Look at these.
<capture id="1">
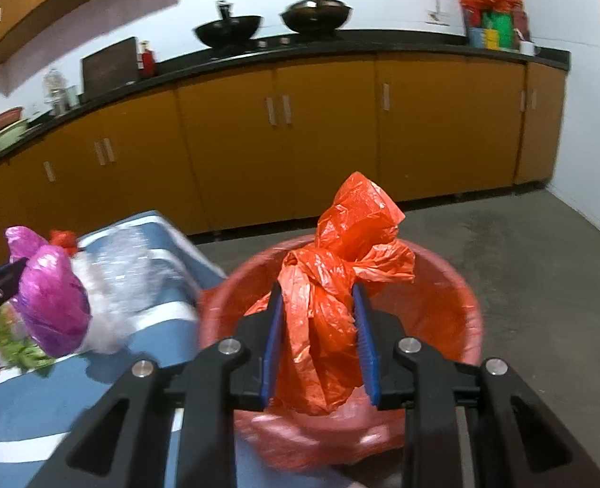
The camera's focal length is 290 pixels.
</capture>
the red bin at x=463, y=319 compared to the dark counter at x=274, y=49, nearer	the red bin
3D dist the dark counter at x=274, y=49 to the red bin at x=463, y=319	104 cm
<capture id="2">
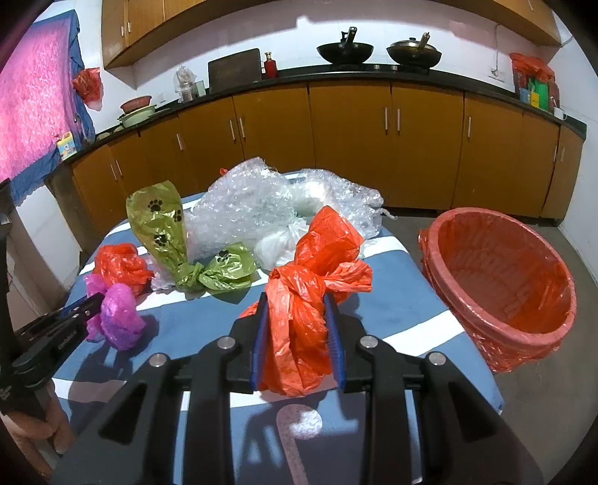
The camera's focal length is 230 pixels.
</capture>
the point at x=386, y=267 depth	24 cm
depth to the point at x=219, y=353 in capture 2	7 cm
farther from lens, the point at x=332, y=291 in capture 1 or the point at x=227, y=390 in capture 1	the point at x=332, y=291 in capture 1
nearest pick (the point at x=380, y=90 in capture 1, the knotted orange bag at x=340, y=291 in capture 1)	the knotted orange bag at x=340, y=291 in capture 1
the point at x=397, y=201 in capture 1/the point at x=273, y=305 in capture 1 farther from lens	the point at x=397, y=201 in capture 1
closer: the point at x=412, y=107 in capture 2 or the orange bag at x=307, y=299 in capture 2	the orange bag at x=307, y=299 in capture 2
